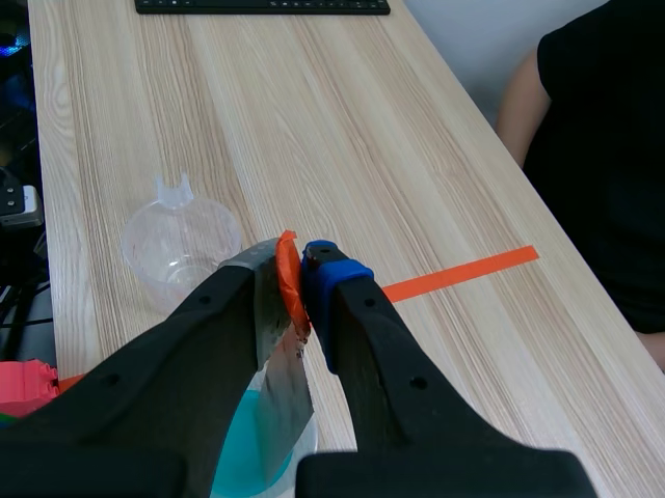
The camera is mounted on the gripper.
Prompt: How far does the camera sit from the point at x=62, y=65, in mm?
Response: ~513 millimetres.

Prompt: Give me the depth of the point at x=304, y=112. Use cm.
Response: ~55.6 centimetres.

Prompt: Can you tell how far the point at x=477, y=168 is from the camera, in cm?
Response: ~56.8 centimetres.

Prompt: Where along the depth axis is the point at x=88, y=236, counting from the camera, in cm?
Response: ~41.3 centimetres.

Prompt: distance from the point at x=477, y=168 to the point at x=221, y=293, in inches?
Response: ~21.2 inches.

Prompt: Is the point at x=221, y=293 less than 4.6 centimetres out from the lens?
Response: No.

